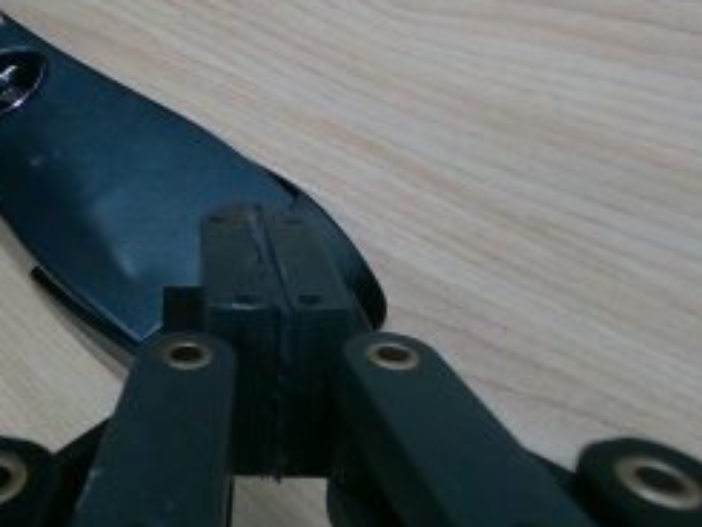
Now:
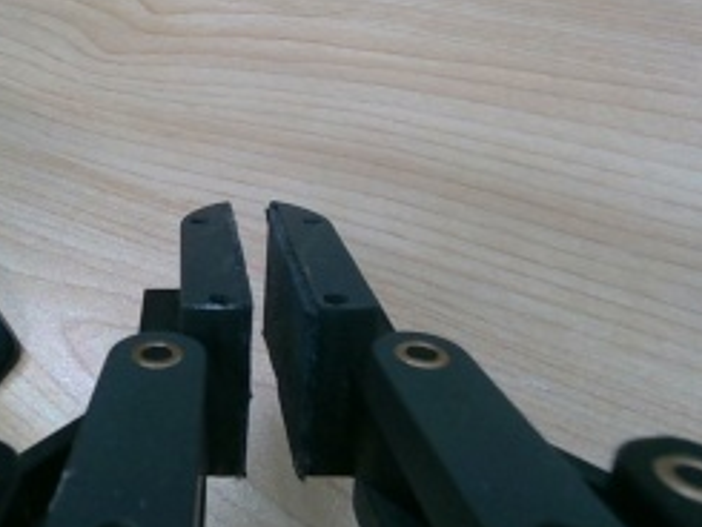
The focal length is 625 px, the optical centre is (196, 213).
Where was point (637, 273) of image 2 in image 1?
out of view
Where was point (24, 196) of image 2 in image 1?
[309, 174]
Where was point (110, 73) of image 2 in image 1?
[404, 32]
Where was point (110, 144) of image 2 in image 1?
[418, 126]
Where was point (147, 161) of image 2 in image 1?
[474, 157]
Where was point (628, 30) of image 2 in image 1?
out of view
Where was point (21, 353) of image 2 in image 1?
hidden
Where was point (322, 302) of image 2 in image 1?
on the gripper
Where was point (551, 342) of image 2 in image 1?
out of view
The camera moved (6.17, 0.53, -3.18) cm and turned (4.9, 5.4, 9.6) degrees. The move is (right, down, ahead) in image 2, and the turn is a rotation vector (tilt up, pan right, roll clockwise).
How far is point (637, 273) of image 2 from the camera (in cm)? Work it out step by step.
In image 1: out of view, so can't triangulate
Depth ≈ 13.1 cm
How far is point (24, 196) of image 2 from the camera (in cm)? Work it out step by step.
In image 1: (309, 174)
Lens distortion: small
Corrected for the turn = (309, 174) rotated by (-4.9, -5.4, -9.6) degrees = (246, 214)
Parallax in x = 246 - 24 = 222 px
Pixels from centre = 246 - 196 = 50 px
Depth = (focal length · move right - pixels from centre · move ahead) / parallax = (625 · 6.17 - 50 · (-3.18)) / 222 = (3856.25 - (-159)) / 222 = 4015.25 / 222 = 18.1 cm
